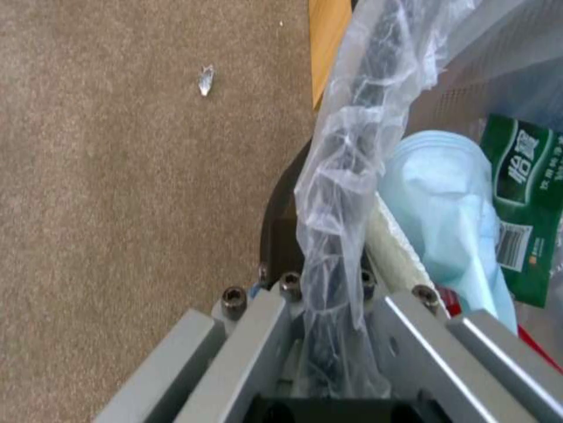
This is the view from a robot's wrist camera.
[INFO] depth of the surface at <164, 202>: 36.2cm
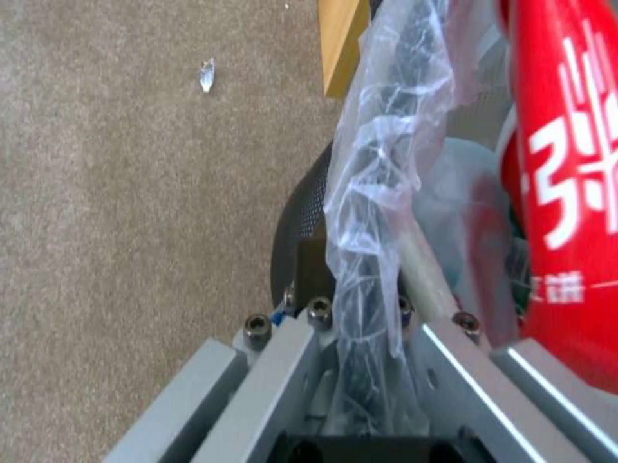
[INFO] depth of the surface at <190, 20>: 43.2cm
